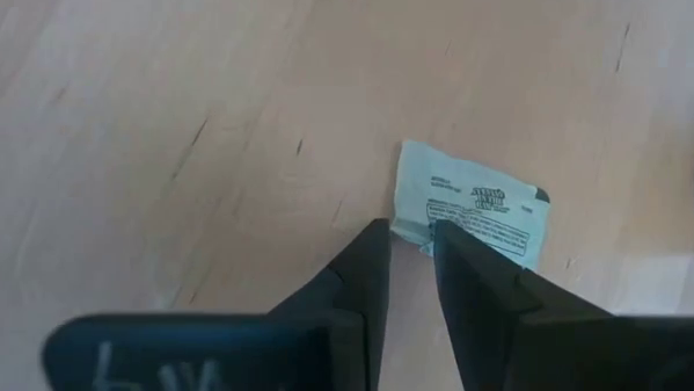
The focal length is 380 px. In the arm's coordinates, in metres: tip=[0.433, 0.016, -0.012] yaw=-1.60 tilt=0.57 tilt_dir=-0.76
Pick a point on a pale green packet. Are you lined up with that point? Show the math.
Pale green packet: at (452, 189)
Spot straight below the gripper: (407, 247)
Error right in the picture: about 0.009 m
Error up in the picture: about 0.016 m
Picture right, in the arm's axes = (cos(yaw), sin(yaw)) = (cos(-1.60), sin(-1.60)) = (-0.029, -1.000)
Picture up, in the arm's axes = (-sin(yaw), cos(yaw)) = (1.000, -0.029)
Move = error right * picture right + error up * picture up = 0.009 * (-0.029, -1.000) + 0.016 * (1.000, -0.029) = (0.016, -0.009) m
New position = tip + move = (0.433, 0.016) + (0.016, -0.009) = (0.449, 0.007) m
Length of the move = sqrt(0.016^2 + (-0.009)^2) = 0.018 m
Lined up (within 0.02 m)? 0.018 < 0.02, so yes
